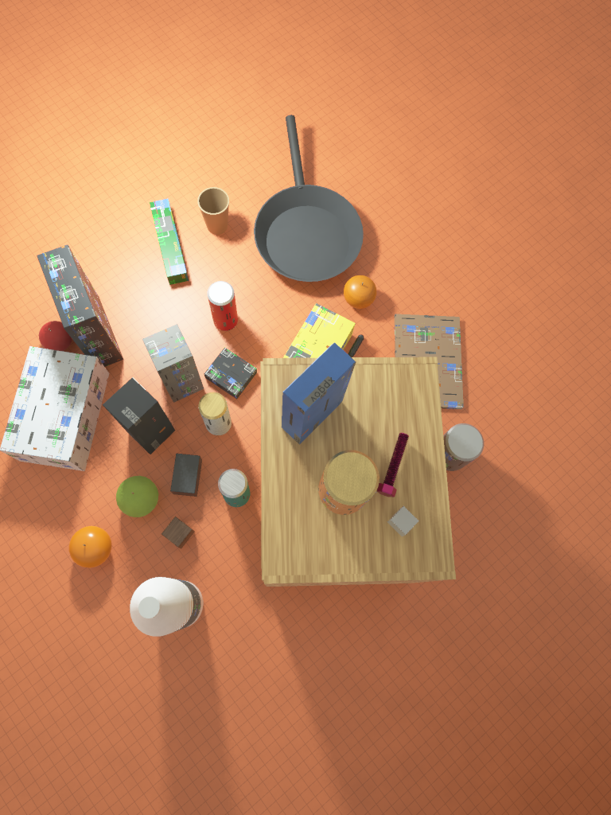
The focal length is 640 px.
Of point (x=138, y=759) and point (x=325, y=234), the one farther from the camera is point (x=325, y=234).
Of the box located at (x=140, y=415) and point (x=148, y=253), the more distant from the viewpoint is point (x=148, y=253).
The can located at (x=215, y=413) sits 1.19 m from the camera.
From the lens, point (x=457, y=370) is about 1.36 m away.
The estimated depth of point (x=164, y=566) from the camera is 1.24 m.
